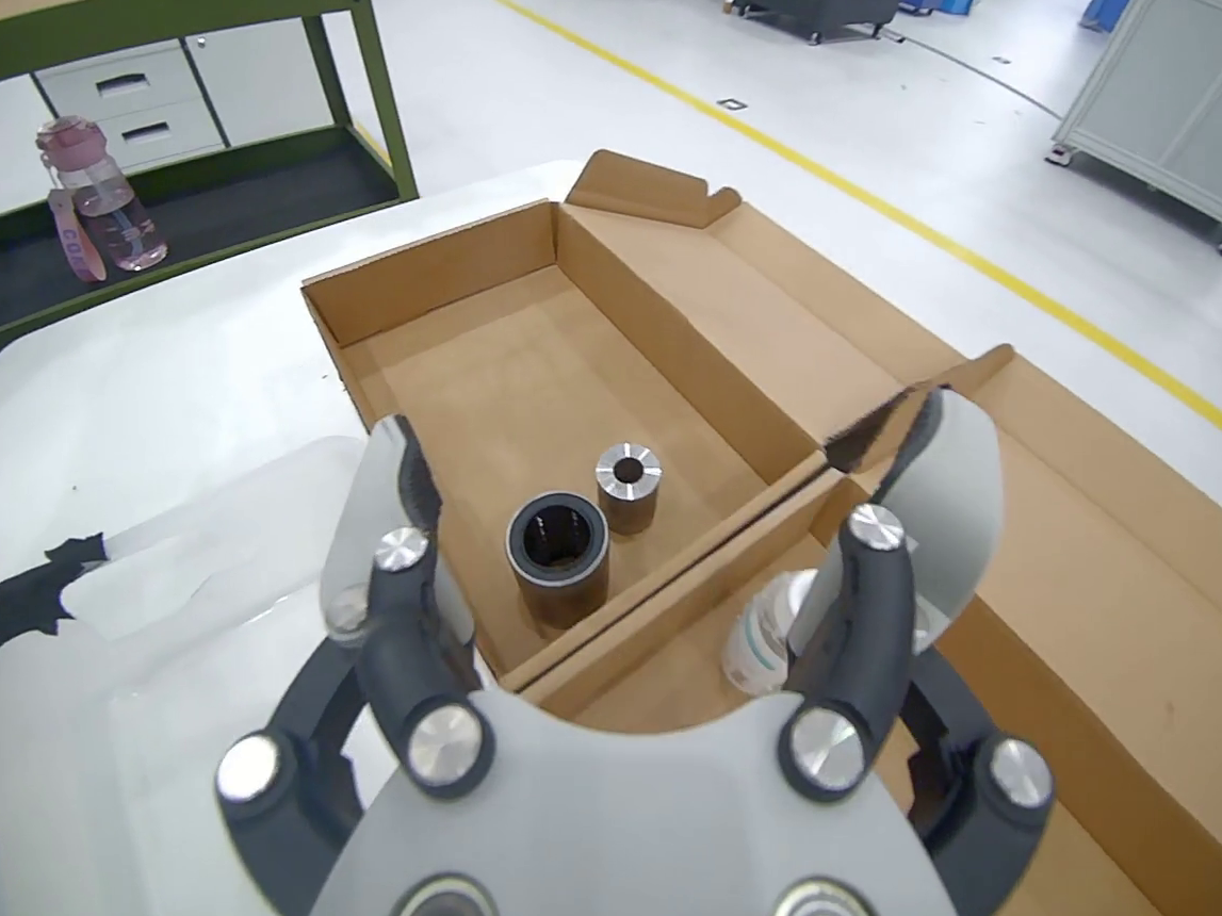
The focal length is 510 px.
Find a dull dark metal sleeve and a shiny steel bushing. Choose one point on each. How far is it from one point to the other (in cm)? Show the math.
Dull dark metal sleeve: pixel (557, 594), depth ≈ 25.3 cm
Shiny steel bushing: pixel (630, 507), depth ≈ 29.9 cm
Gap in the image plane ≈ 4.8 cm
Depth gap = 29.9 − 25.3 = 4.6 cm
Distance = √(gap in the image plane² + depth gap²) = √(4.8² + 4.6²) = 6.6 cm
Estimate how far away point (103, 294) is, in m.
0.619
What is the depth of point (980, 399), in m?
0.417
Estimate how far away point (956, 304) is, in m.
1.576
